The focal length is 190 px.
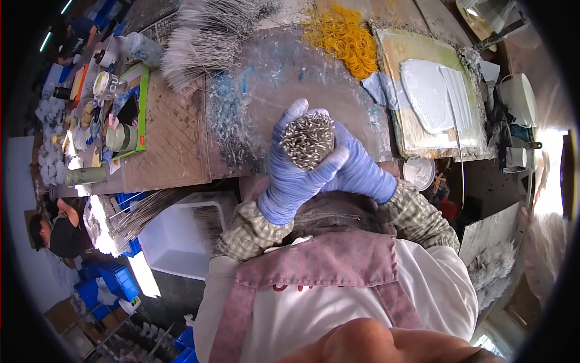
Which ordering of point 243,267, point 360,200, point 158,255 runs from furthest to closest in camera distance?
point 158,255, point 360,200, point 243,267

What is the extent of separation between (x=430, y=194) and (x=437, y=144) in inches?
23.19

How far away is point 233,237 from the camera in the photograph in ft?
0.990

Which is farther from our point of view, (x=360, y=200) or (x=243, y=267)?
(x=360, y=200)

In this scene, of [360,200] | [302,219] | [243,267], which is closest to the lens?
[243,267]

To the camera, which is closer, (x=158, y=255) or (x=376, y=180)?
(x=376, y=180)

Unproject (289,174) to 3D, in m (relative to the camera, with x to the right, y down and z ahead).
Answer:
(-0.002, -0.003, 0.229)

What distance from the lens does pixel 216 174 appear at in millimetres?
439

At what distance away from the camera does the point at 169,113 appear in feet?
1.394

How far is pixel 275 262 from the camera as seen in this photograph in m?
0.264

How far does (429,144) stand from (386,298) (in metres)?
0.384

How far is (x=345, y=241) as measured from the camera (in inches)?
11.00

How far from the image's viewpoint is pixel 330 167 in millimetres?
217

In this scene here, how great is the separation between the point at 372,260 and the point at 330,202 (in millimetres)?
213

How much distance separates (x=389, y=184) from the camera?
0.289m

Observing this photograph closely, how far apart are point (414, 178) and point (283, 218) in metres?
0.716

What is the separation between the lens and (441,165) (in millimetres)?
810

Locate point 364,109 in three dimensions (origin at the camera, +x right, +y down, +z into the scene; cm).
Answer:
(17.5, -16.0, 40.1)

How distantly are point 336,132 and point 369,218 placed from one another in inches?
9.94

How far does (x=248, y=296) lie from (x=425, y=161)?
2.905 ft

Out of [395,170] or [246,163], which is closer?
[246,163]

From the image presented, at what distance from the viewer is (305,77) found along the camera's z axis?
401 millimetres

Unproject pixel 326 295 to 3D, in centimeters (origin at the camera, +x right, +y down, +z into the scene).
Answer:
(4.6, 15.6, 20.5)
